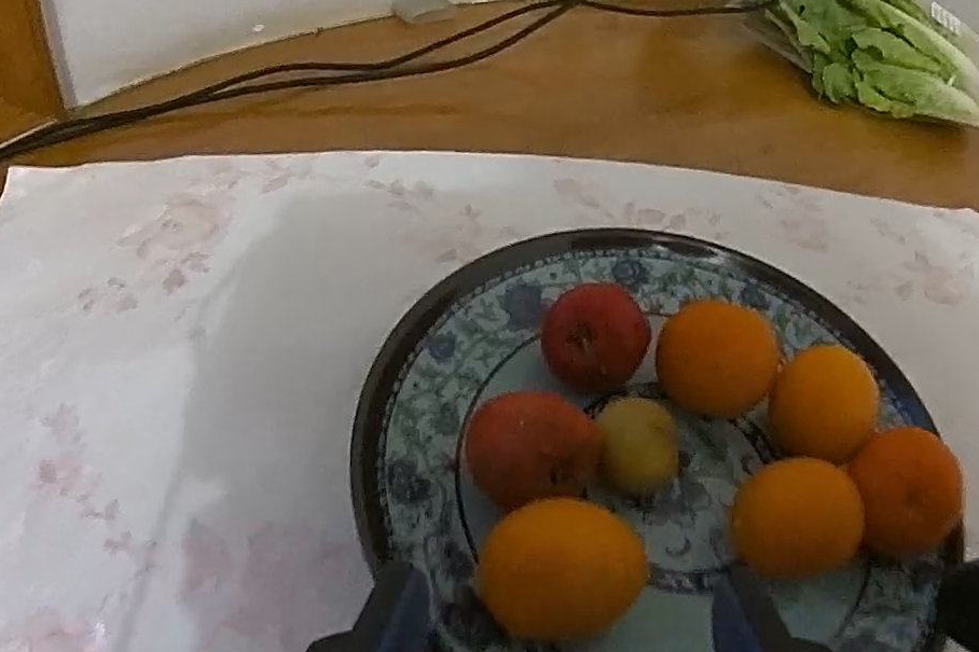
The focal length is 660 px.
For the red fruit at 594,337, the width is 30mm.
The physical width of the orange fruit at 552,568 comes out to 37mm.
